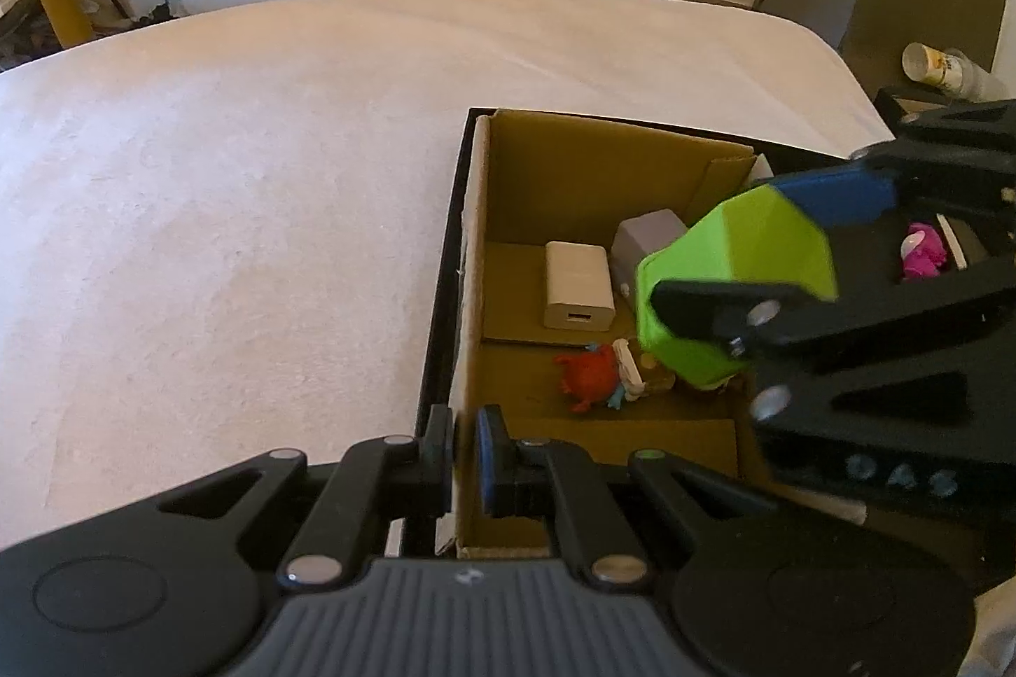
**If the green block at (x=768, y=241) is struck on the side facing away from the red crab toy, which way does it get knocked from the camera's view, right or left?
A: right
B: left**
B: left

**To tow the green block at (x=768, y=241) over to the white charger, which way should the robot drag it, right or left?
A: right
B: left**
B: left

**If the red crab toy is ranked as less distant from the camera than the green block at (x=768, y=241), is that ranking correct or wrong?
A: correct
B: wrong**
B: wrong

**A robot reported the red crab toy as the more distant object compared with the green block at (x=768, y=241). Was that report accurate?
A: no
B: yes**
B: yes

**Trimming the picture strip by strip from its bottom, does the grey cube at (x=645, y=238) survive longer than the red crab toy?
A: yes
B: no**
A: yes

